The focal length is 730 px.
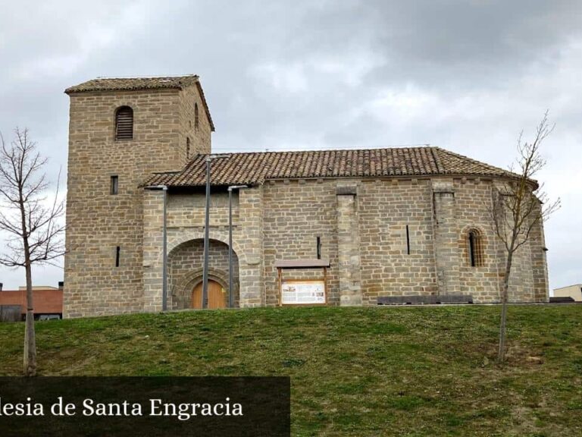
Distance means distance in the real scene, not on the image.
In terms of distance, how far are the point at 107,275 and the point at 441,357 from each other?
18.7 metres

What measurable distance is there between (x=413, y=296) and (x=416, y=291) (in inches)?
77.2

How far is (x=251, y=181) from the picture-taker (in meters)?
32.4

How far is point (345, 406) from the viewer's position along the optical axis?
16484 mm

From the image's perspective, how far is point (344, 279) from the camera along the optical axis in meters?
31.1

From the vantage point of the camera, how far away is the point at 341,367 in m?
18.9

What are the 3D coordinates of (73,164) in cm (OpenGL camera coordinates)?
(-1044, 261, -3539)

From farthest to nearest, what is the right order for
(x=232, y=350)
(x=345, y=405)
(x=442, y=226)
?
(x=442, y=226)
(x=232, y=350)
(x=345, y=405)

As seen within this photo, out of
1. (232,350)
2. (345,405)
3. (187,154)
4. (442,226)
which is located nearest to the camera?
(345,405)

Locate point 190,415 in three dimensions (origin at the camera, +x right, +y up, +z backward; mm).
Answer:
(-2265, -4442, -16520)

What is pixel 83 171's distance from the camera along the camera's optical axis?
35.2 metres

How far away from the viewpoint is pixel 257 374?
1863 centimetres

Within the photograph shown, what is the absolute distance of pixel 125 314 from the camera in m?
26.7

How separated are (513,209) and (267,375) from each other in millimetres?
8546

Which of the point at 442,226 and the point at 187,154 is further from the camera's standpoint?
the point at 187,154

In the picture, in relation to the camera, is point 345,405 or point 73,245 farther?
point 73,245

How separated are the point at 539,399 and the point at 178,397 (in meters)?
8.48

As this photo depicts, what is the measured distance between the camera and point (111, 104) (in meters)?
35.9

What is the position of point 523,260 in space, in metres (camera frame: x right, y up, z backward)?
(10.40, -1.88, -32.27)

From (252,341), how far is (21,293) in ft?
118

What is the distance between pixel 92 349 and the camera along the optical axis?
21764mm

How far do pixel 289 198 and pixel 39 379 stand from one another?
15760mm

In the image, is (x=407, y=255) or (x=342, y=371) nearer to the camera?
(x=342, y=371)
